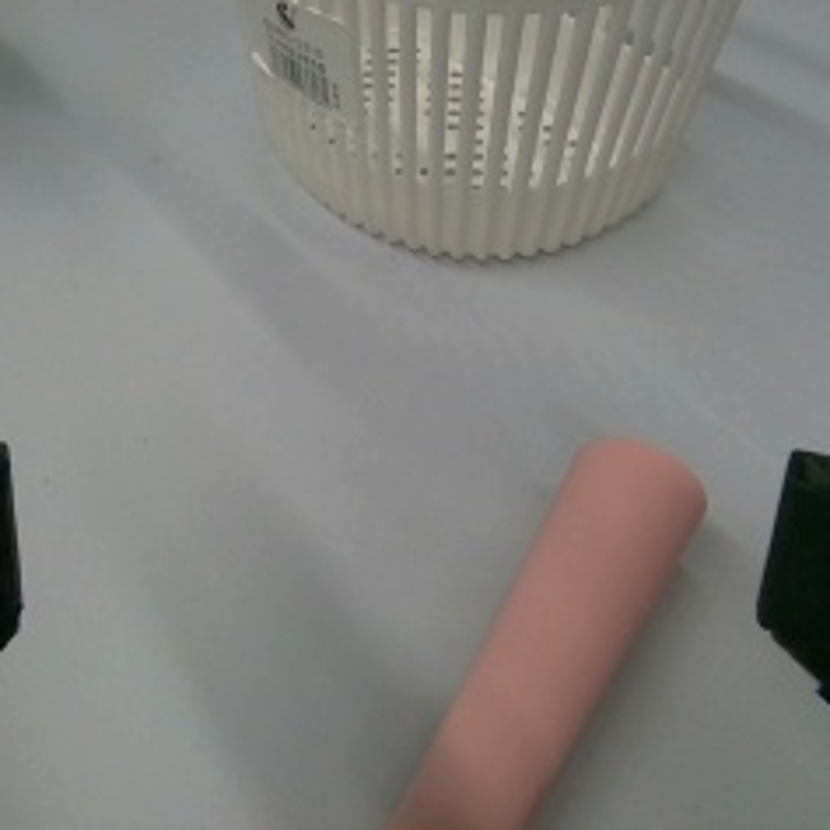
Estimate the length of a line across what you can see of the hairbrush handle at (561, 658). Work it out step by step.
Physical size ≈ 2.3 cm
Edge pixels: (496, 625), (608, 682)
Size in pixels = √((608 − 496)² + (682 − 625)²) = 126 px
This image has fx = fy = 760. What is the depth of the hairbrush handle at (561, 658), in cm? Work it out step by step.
Depth = focal length × physical size / size in pixels = 760 × 2.3 / 126 = 13.9 cm
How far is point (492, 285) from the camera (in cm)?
23.4
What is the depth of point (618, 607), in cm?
15.0
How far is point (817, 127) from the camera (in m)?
0.261
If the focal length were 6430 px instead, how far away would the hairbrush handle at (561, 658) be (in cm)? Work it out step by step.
Depth = focal length × physical size / size in pixels = 6430 × 2.3 / 126 = 117.4 cm
